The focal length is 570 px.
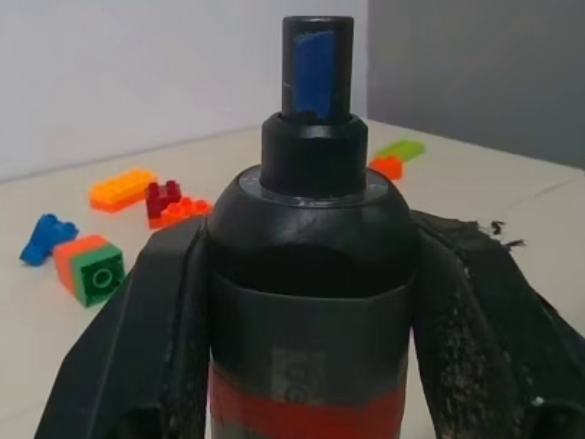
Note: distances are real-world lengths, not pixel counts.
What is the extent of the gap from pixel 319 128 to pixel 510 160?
604 millimetres

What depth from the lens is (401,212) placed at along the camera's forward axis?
8.7cm

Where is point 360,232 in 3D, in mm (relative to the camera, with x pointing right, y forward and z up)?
(9, 81, -2)

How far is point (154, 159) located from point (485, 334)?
2.090 ft

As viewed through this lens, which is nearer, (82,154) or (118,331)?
(118,331)

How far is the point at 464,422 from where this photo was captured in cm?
7.3

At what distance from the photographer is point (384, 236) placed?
0.08 m

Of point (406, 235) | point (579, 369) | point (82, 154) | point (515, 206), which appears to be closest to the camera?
point (579, 369)

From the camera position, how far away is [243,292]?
8.3 centimetres

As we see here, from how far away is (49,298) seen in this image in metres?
0.38

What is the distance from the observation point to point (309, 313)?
0.264 feet

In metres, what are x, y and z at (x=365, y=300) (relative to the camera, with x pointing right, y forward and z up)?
(0.010, 0.081, -0.011)

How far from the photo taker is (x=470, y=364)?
7.1cm

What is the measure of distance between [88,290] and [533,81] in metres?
0.57

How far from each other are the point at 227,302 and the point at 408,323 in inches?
1.12

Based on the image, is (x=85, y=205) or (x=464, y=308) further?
(x=85, y=205)

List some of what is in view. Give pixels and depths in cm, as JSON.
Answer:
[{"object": "electric screwdriver", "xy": [309, 308], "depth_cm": 8.0}]

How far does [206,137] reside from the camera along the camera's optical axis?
74.2 centimetres
